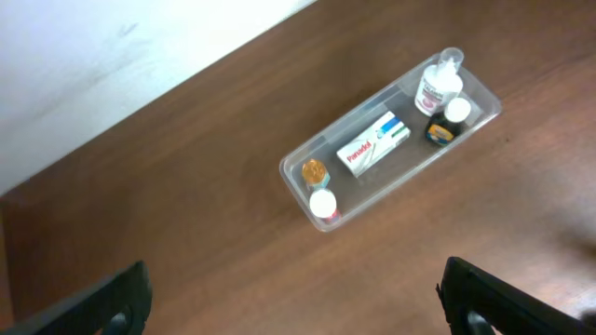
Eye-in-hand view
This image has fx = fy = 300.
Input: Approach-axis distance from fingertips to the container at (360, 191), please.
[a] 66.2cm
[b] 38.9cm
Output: b
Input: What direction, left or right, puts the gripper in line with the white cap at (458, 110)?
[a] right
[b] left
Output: a
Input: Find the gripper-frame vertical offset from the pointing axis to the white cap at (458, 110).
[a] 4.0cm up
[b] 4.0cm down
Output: b
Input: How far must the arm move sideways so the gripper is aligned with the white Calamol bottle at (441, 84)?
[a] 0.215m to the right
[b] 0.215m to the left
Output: a
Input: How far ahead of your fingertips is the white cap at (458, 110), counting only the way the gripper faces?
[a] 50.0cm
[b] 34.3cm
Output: b
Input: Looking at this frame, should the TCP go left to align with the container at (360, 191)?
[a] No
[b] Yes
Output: a
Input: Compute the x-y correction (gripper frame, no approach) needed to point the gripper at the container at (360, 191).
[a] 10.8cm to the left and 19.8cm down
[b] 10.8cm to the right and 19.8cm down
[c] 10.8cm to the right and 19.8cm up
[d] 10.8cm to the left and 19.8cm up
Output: b
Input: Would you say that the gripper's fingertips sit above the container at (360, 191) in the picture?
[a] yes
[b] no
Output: b
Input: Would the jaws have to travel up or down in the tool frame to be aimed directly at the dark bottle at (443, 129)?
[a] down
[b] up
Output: a
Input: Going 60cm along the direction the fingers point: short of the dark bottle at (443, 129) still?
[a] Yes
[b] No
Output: b
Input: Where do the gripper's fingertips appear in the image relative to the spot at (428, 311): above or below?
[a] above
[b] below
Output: a
